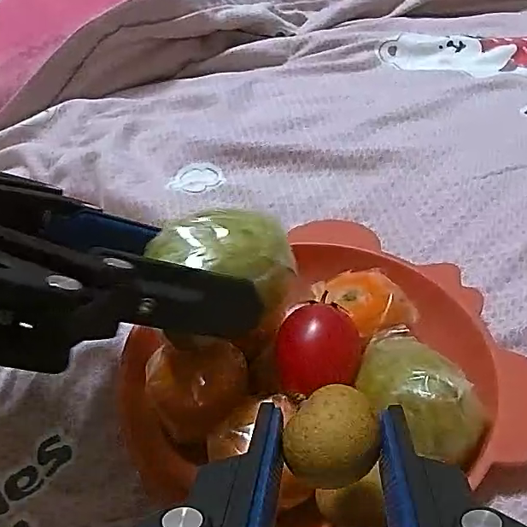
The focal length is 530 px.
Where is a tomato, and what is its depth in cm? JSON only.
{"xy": [317, 348], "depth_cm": 16.3}
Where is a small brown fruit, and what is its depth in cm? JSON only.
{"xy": [330, 436], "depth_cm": 11.3}
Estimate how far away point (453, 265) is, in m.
0.22
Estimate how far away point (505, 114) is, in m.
0.32
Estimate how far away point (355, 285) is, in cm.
20.1
